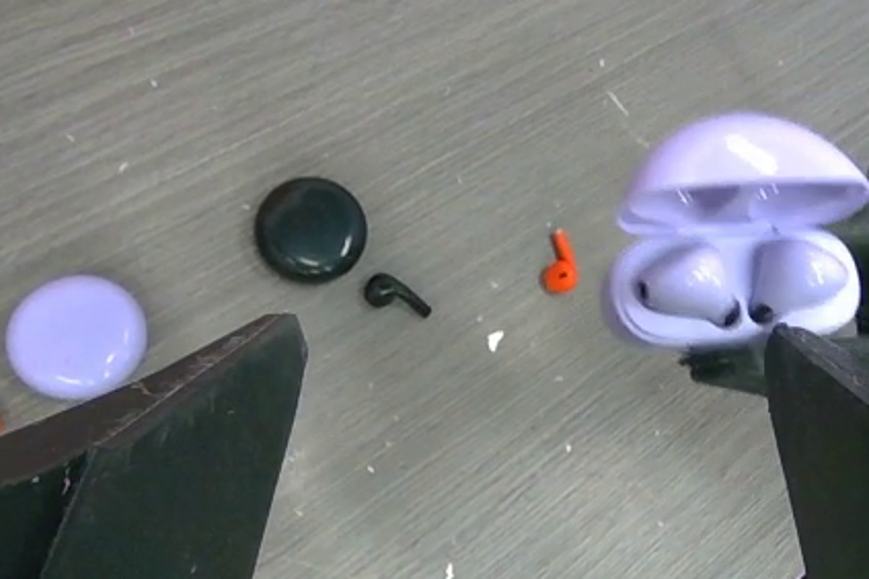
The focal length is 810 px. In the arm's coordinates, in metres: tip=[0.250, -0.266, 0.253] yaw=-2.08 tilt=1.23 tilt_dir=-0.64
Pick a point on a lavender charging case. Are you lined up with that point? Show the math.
Lavender charging case: at (736, 183)
Spot straight below the gripper: (346, 438)
Offset right in the picture: about 0.025 m
Offset up in the picture: about 0.022 m
Picture right, in the arm's axes = (cos(yaw), sin(yaw)) = (cos(-2.08), sin(-2.08)) = (-0.487, -0.873)
Picture up, in the arm's axes = (-sin(yaw), cos(yaw)) = (0.873, -0.487)
Move = offset right * picture right + offset up * picture up = 0.025 * (-0.487, -0.873) + 0.022 * (0.873, -0.487) = (0.007, -0.033) m
New position = tip + move = (0.250, -0.266) + (0.007, -0.033) = (0.257, -0.299) m
Length of the move = sqrt(0.007^2 + (-0.033)^2) = 0.034 m
Lined up (within 0.02 m)? 0.034 >= 0.02, so no
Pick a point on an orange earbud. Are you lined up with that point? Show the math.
Orange earbud: at (563, 272)
Spot straight below the gripper: (346, 438)
Offset right in the picture: about 0.099 m
Offset up in the picture: about 0.084 m
Picture right, in the arm's axes = (cos(yaw), sin(yaw)) = (cos(-2.08), sin(-2.08)) = (-0.487, -0.873)
Picture up, in the arm's axes = (-sin(yaw), cos(yaw)) = (0.873, -0.487)
Move = offset right * picture right + offset up * picture up = 0.099 * (-0.487, -0.873) + 0.084 * (0.873, -0.487) = (0.025, -0.127) m
New position = tip + move = (0.250, -0.266) + (0.025, -0.127) = (0.275, -0.393) m
Length of the move = sqrt(0.025^2 + (-0.127)^2) = 0.129 m
Lined up (within 0.02 m)? 0.129 >= 0.02, so no
